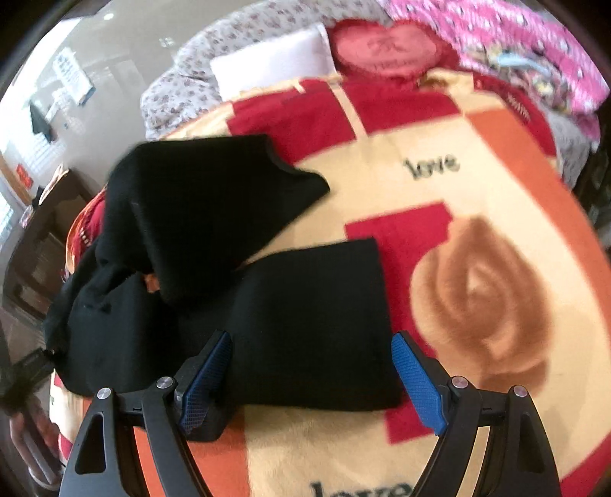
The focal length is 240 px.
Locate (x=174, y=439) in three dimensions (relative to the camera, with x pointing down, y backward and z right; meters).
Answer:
(0.045, -0.044, -0.036)

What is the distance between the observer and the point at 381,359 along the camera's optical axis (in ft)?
0.369

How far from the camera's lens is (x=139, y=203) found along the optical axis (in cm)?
11.7

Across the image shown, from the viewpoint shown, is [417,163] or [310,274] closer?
[310,274]

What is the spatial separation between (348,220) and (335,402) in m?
0.133

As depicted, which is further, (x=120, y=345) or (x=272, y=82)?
(x=272, y=82)

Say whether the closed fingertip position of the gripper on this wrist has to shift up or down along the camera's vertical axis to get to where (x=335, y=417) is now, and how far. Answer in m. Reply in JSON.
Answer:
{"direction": "down", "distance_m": 0.043}

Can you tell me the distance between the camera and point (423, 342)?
0.120 m

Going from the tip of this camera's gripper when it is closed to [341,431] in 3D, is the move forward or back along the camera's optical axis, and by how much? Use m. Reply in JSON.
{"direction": "back", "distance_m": 0.024}

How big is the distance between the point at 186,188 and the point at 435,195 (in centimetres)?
19.5

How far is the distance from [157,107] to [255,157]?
892mm

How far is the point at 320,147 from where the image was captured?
0.222m

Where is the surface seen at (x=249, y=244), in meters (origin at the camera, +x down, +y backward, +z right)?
(-0.022, -0.188, -0.047)

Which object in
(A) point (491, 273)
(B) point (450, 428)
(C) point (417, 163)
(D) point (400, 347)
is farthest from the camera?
(C) point (417, 163)

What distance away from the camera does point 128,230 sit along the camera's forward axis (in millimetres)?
145

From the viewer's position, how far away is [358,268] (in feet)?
0.469

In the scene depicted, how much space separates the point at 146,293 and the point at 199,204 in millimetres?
84

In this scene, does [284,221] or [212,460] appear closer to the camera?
[212,460]

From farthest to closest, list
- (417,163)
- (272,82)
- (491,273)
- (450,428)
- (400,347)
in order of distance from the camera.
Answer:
(272,82) > (417,163) > (491,273) > (400,347) > (450,428)

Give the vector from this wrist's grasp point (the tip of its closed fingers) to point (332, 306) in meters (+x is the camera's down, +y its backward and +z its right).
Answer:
(-0.017, -0.003, 0.013)

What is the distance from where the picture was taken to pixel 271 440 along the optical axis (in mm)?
111

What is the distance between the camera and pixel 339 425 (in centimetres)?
10.8

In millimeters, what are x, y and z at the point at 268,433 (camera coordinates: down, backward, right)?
(95, -114, -23)

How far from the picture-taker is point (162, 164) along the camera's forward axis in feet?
0.391

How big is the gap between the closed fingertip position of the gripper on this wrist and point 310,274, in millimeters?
39

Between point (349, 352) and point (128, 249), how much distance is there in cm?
19.4
